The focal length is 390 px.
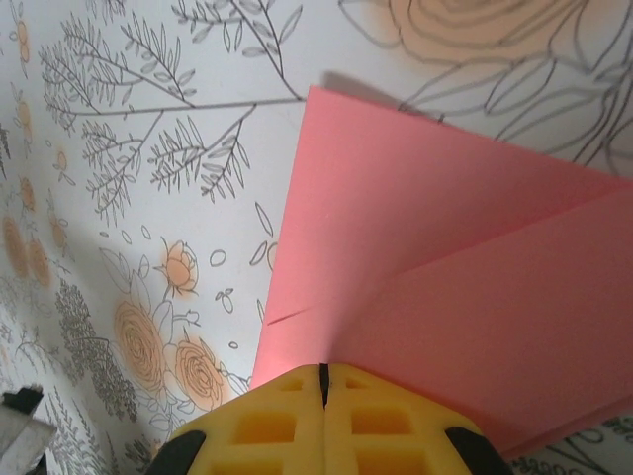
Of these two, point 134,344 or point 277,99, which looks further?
point 134,344

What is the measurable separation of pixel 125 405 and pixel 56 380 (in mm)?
97

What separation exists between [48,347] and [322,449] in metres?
0.252

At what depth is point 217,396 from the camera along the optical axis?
0.131 m

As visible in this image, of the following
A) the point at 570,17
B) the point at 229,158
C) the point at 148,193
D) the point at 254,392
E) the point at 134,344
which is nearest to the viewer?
the point at 570,17

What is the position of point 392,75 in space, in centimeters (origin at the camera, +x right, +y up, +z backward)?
(1.4, 3.0, -7.1)

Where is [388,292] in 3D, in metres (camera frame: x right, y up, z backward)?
(0.014, -0.011, -0.079)

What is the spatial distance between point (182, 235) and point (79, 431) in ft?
0.638

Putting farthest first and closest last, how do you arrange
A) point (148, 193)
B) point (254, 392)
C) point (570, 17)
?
1. point (148, 193)
2. point (254, 392)
3. point (570, 17)

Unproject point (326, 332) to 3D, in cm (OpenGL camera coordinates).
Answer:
(0.2, -2.2, -9.1)

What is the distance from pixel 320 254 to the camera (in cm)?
8.8

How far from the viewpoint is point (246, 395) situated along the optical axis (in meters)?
0.075

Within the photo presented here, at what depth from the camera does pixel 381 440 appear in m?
0.059

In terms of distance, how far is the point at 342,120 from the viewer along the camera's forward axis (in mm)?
78

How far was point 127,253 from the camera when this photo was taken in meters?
0.149

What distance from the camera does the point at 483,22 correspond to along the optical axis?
0.061 meters

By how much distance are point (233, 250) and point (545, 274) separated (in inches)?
3.05

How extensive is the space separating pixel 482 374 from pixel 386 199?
0.121 ft

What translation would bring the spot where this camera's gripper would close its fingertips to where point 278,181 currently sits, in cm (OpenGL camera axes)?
(-1.1, 4.9, -0.1)

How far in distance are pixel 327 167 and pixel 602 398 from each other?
6.3 centimetres

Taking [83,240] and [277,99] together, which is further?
[83,240]

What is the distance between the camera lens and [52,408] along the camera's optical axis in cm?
26.1

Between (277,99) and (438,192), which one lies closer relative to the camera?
(438,192)

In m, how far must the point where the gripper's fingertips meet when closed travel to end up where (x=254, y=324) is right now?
0.028

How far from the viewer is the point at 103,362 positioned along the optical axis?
7.41 inches

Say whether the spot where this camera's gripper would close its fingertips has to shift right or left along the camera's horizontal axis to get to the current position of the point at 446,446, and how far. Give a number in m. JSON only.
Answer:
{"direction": "right", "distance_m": 0.018}

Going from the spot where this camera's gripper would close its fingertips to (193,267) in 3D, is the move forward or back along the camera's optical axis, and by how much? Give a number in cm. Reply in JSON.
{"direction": "forward", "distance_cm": 3.0}
